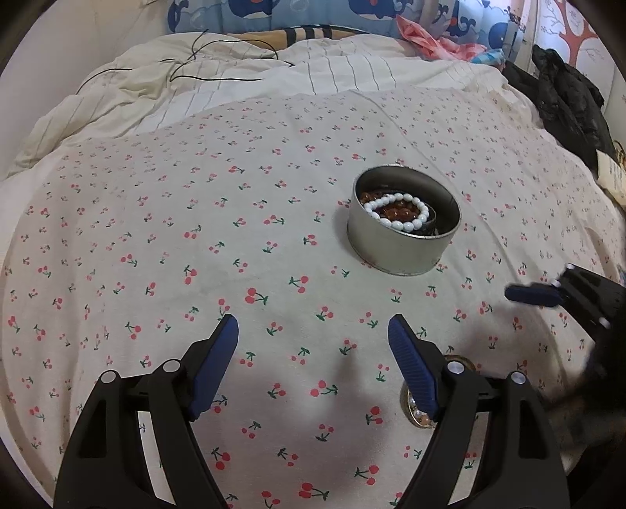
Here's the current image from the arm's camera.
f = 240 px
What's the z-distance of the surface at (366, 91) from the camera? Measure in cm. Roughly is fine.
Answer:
The range from the camera to the surface at (366, 91) is 42 cm.
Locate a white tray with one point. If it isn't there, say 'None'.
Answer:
None
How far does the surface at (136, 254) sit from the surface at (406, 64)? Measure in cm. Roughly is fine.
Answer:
The straight-line distance between the surface at (406, 64) and the surface at (136, 254) is 75 cm.
